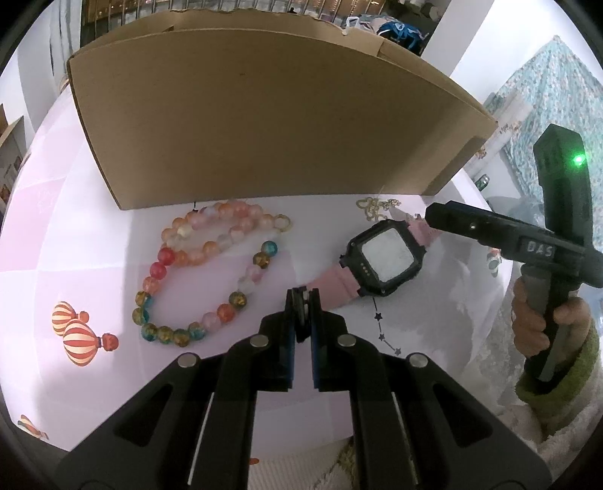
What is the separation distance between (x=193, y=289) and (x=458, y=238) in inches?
9.30

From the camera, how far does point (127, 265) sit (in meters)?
0.11

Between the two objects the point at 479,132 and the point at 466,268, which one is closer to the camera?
the point at 479,132

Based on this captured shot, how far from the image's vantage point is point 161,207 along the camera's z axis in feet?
0.45

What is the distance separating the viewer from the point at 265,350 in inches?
2.90

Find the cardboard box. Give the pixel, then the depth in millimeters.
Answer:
(264, 124), 108 millimeters

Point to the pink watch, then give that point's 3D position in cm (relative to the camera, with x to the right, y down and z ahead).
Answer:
(383, 258), at (4.8, 1.1, 13.3)

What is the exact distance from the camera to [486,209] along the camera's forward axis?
0.26 m

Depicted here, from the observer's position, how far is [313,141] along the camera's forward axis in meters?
0.13

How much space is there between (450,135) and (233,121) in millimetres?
154

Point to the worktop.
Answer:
(57, 271)

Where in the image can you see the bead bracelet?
(204, 271)

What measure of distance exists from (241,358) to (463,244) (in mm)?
230

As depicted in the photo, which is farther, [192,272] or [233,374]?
[192,272]

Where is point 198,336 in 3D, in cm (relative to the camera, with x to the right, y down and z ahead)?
(-5.5, 5.1, 10.5)

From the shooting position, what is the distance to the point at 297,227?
15.5 cm

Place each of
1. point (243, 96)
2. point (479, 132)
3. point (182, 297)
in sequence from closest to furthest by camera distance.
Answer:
1. point (243, 96)
2. point (182, 297)
3. point (479, 132)

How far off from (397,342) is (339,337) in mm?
79

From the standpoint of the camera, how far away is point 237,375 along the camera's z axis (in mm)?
60

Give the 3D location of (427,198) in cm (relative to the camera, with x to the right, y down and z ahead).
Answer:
(13.0, -4.4, 21.5)

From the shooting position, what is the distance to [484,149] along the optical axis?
1.03 metres
